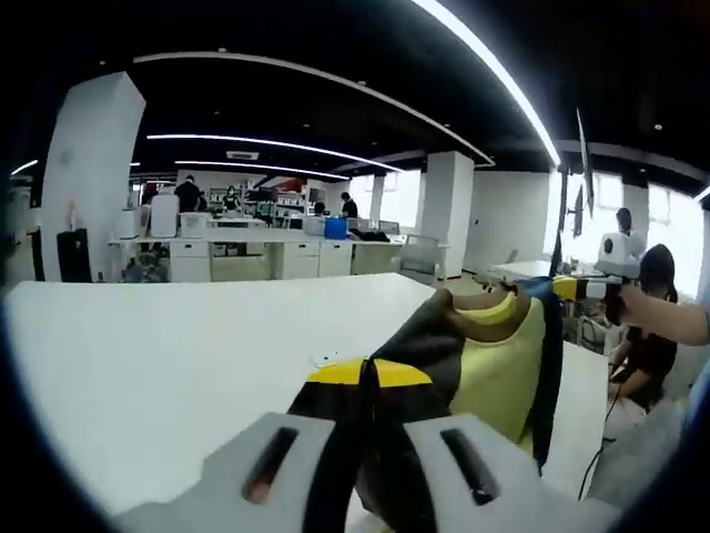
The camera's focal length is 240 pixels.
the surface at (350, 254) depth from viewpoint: 2.65m.
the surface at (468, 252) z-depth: 4.93m.
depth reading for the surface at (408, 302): 0.89m.
